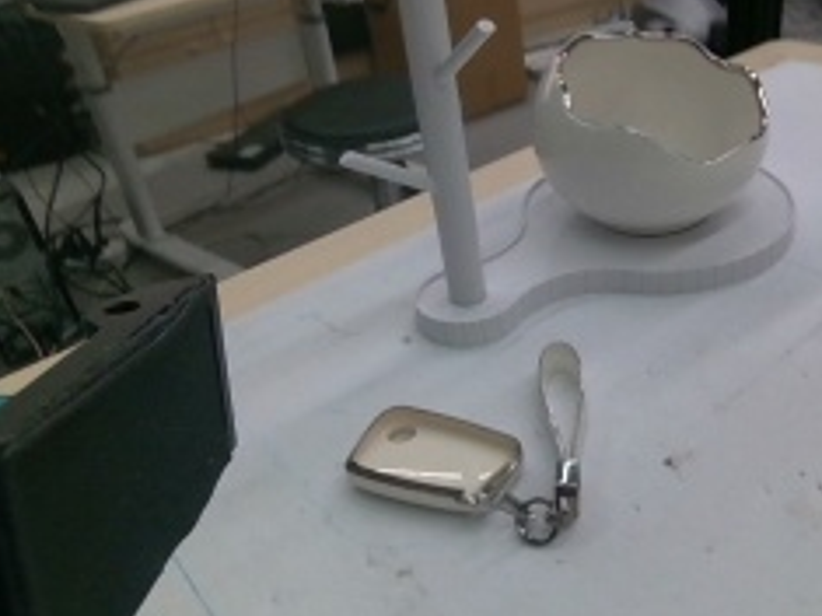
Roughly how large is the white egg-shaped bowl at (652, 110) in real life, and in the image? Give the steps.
True size ≈ 12.2 cm
Endpoints: (538, 124), (764, 143)
Size in pixels = √((764 - 538)² + (143 - 124)²) = 227 px
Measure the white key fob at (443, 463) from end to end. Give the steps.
True size ≈ 6.7 cm
Endpoints: (359, 442), (512, 480)
Size in pixels = √((512 - 359)² + (480 - 442)²) = 158 px
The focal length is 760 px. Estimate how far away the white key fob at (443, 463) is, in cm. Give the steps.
Depth = focal length · true size / size in pixels = 760 · 6.7 / 158 = 32.2 cm
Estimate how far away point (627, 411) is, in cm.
34.1
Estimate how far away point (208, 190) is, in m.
2.179
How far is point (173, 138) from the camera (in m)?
1.957
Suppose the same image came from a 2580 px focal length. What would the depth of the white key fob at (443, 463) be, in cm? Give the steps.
Depth = focal length · true size / size in pixels = 2580 · 6.7 / 158 = 109.4 cm
